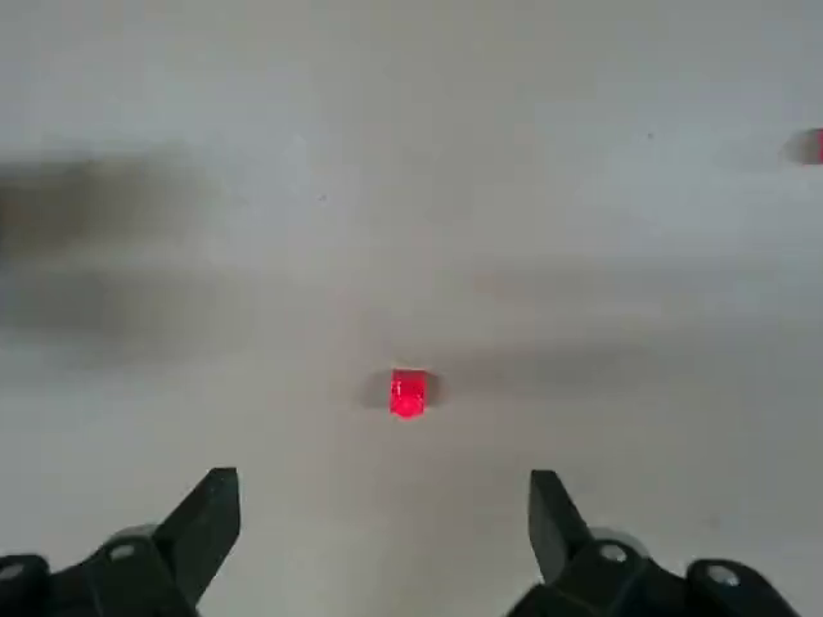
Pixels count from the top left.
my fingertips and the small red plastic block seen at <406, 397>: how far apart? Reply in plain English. Around 10.8in to the small red plastic block seen at <406, 397>.
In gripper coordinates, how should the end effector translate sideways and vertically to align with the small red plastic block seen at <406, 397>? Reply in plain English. The in-plane displacement from the gripper axis to the small red plastic block seen at <406, 397> amounts to 0.1in left and 2.1in down.
